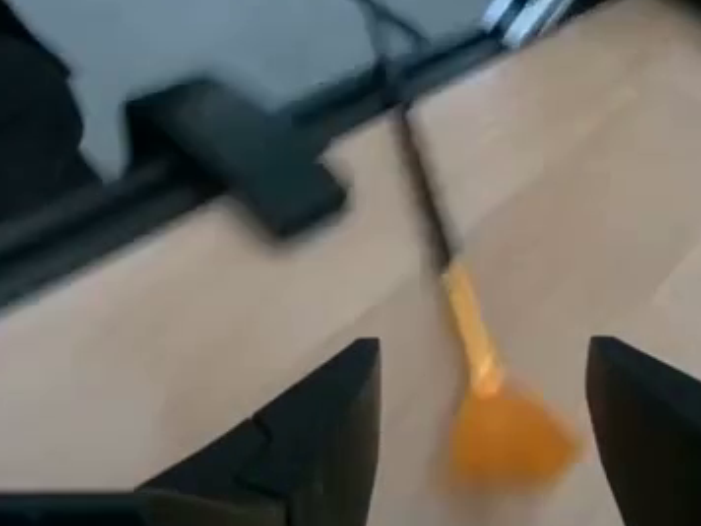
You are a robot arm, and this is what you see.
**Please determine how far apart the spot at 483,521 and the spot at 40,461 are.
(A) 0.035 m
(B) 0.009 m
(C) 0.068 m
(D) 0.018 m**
(C) 0.068 m

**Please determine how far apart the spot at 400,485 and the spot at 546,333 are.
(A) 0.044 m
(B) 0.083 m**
(A) 0.044 m

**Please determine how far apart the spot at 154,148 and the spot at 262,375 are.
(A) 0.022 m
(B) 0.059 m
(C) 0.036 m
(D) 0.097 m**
(B) 0.059 m

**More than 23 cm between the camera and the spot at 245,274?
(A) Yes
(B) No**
(B) No

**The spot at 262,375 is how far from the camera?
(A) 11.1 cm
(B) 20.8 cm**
(A) 11.1 cm

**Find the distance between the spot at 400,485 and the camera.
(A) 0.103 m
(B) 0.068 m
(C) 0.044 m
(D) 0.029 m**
(A) 0.103 m

